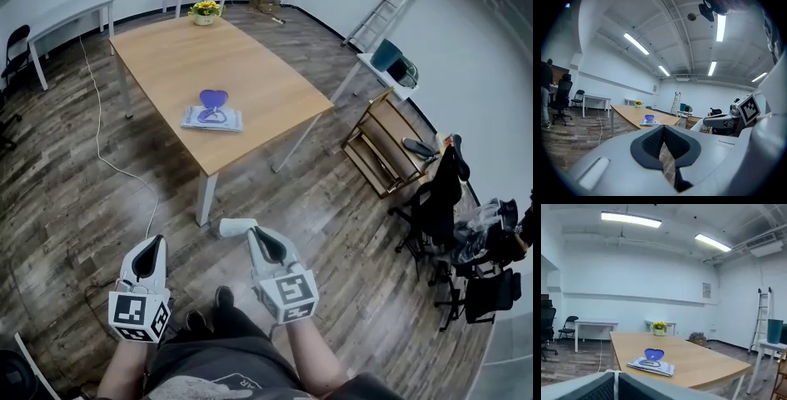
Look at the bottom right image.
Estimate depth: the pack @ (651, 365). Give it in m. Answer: Around 0.51 metres
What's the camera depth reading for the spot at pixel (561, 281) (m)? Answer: Around 2.34 metres
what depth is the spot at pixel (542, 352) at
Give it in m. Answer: Around 1.21 metres
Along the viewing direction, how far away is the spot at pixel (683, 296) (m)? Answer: Around 4.17 metres
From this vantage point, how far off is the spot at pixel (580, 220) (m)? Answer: Around 2.11 metres
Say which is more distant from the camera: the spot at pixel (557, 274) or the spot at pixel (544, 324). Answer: The spot at pixel (557, 274)
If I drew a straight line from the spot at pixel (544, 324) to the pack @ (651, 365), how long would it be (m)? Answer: Around 2.40 metres
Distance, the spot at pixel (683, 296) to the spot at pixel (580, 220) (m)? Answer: Around 3.78 metres
